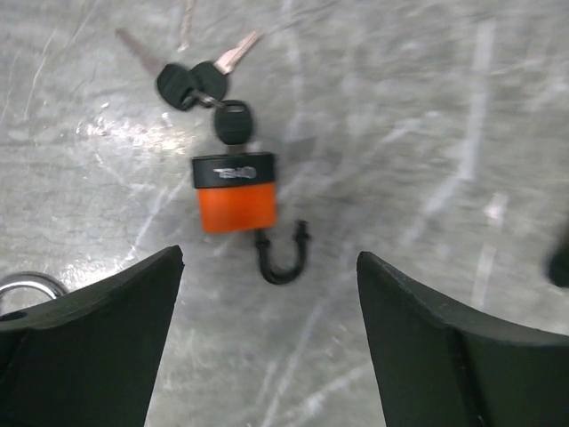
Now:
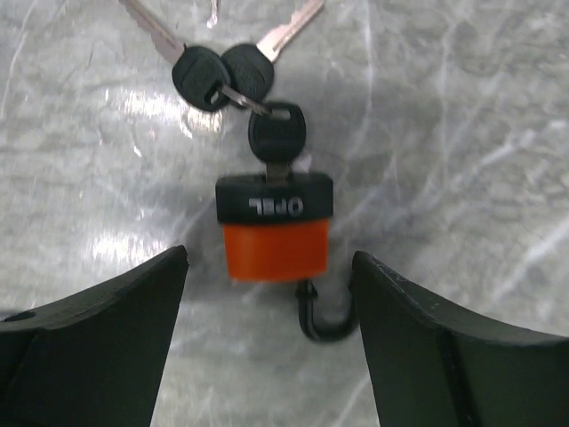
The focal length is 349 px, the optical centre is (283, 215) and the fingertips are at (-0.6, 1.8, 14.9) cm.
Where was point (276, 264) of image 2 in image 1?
[238, 218]
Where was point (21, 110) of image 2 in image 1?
[40, 113]
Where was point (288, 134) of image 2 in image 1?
[241, 123]
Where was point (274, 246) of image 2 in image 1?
[236, 203]
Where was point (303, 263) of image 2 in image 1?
[257, 215]
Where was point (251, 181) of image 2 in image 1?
[216, 157]
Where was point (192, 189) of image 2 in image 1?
[172, 168]
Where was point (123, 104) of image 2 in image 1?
[118, 107]
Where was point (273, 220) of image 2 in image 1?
[234, 182]
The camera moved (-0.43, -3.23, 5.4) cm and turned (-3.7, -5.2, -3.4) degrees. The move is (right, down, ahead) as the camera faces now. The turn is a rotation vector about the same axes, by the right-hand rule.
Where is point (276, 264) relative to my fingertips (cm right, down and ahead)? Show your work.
Match in image 1: (238, 218)
Lens distortion: small
With the camera's turn undone = (238, 218) rotated by (3.7, 5.2, 3.4) degrees = (270, 194)
Shift in y = 194 - 264 = -70 px
Pixels from centre = 194 - 215 = -21 px
Depth = (focal length * move down - pixels from centre * move ahead) / shift = (349 * (-3.23) - (-21) * 5.4) / (-70) = (-1127.27 - (-113.4)) / (-70) = -1013.87 / (-70) = 14.5 cm
Right of the camera = (x - centre x) * depth / focal length = (276 - 283) * 14.5 / 349 = -0.3 cm
Down from the camera = (y - centre y) * depth / focal length = (264 - 215) * 14.5 / 349 = 2.0 cm
From the fingertips = (right, down, depth) - fingertips = (-0.3, 2.0, 14.5) - (-0.6, 1.8, 14.9) = (0.3, 0.2, -0.4) cm
Between the fingers? yes
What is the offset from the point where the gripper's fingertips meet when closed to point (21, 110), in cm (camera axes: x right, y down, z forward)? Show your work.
Match in image 1: (40, 113)
Lens distortion: small
With the camera's turn undone = (40, 113) rotated by (3.7, 5.2, 3.4) degrees = (86, 82)
Shift in x = 86 - 21 = 65 px
Pixels from centre = 86 - 283 = -197 px
Depth = (focal length * move right - pixels from centre * move ahead) / shift = (349 * (-0.43) - (-197) * 5.4) / 65 = (-150.07 - (-1063.8)) / 65 = 913.73 / 65 = 14.1 cm
Right of the camera = (x - centre x) * depth / focal length = (21 - 283) * 14.1 / 349 = -10.6 cm
Down from the camera = (y - centre y) * depth / focal length = (110 - 215) * 14.1 / 349 = -4.2 cm
From the fingertips = (right, down, depth) - fingertips = (-10.6, -4.2, 14.1) - (-0.6, 1.8, 14.9) = (-10.0, -6.0, -0.8) cm
Between the fingers? no
